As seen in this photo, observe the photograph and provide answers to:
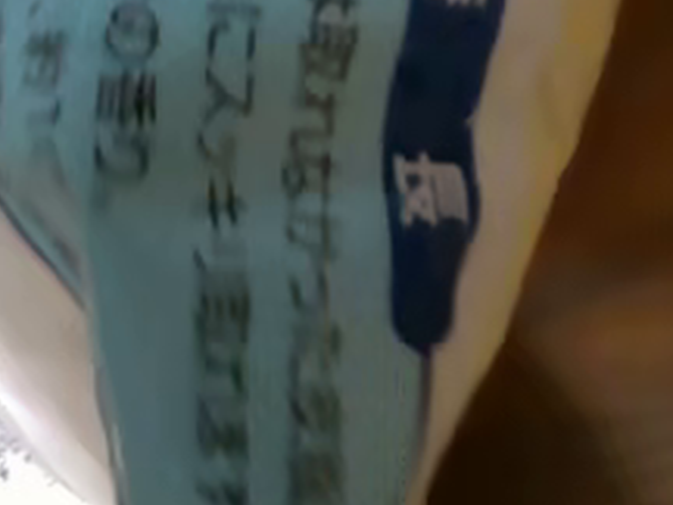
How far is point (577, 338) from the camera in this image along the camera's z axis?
144mm

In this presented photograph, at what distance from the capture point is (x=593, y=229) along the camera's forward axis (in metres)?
0.142

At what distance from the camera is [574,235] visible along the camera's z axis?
142 mm

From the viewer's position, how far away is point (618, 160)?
0.140 meters

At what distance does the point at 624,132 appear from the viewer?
13.9cm
